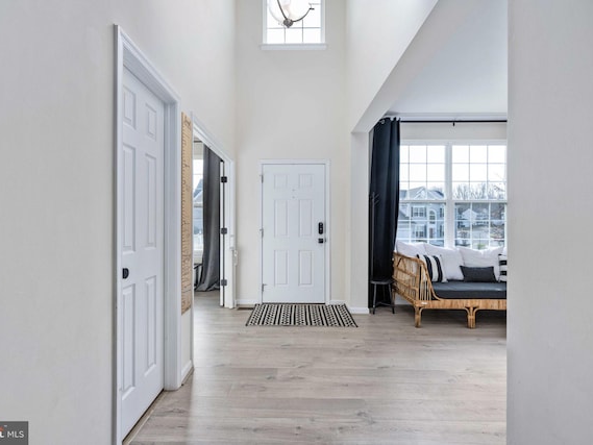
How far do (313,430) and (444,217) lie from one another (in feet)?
12.5

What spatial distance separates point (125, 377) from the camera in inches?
69.3

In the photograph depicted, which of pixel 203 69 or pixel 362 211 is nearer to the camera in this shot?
pixel 203 69

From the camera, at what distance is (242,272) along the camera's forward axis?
15.3 feet

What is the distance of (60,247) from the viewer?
3.68 ft

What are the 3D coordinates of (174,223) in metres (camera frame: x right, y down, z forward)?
(-0.83, 0.01, 2.25)

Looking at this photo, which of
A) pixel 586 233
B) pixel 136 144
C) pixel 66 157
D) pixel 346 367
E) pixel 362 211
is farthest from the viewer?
pixel 362 211

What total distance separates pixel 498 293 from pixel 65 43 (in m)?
4.35

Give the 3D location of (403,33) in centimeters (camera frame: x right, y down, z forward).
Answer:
(69, -121, 215)

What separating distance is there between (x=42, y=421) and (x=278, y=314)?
318cm

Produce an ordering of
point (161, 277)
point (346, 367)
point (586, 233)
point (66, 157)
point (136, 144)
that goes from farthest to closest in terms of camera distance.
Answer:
point (346, 367) > point (161, 277) > point (136, 144) > point (66, 157) > point (586, 233)

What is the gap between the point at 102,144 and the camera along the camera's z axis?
4.53 ft

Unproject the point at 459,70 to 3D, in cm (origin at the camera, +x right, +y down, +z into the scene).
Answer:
(166, -155, 342)

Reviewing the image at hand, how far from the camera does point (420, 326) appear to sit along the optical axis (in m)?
3.77

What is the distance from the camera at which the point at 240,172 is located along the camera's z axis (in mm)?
4637

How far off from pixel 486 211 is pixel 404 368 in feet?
10.3

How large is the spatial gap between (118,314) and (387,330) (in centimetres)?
286

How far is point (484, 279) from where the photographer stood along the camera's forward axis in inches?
171

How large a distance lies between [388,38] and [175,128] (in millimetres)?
1712

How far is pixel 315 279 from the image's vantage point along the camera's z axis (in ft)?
15.2

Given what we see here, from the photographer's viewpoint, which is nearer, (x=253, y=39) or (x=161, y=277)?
(x=161, y=277)

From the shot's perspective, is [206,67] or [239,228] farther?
[239,228]

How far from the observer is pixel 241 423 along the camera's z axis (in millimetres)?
1912
